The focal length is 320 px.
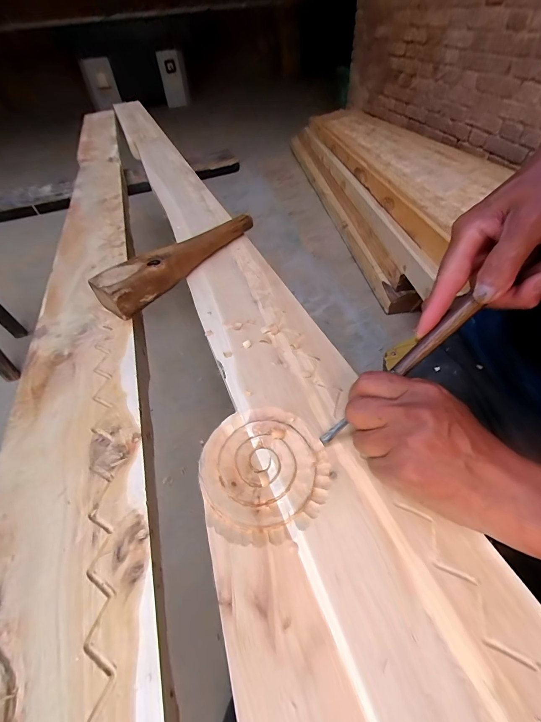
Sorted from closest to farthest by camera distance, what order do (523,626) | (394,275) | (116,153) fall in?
(523,626) < (116,153) < (394,275)

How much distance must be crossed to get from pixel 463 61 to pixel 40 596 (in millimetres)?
2510

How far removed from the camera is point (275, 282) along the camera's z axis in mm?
462

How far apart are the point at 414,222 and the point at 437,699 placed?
4.148 feet

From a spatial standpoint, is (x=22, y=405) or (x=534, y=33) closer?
(x=22, y=405)

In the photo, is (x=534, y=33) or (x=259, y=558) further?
(x=534, y=33)

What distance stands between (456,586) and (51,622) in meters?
0.277

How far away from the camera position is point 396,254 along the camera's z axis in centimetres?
117.8

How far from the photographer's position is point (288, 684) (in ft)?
0.639

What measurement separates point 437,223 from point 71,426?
118.1 cm

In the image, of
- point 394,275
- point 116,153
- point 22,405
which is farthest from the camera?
point 394,275

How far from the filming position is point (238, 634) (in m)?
0.212

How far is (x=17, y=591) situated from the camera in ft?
0.768

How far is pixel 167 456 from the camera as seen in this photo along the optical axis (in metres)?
0.954

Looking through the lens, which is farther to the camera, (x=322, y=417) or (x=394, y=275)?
(x=394, y=275)

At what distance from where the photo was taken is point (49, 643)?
0.213 metres

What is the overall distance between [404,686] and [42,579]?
9.94 inches

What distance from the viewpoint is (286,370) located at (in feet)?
1.160

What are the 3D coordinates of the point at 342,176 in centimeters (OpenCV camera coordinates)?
(39.7, -102.4, 179.9)

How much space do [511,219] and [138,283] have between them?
393mm

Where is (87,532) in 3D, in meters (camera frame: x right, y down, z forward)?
(-0.146, 0.136, 0.257)

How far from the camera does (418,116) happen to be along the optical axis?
6.762 ft

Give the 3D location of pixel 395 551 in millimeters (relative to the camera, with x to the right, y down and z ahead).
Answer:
(91, 139, 236)
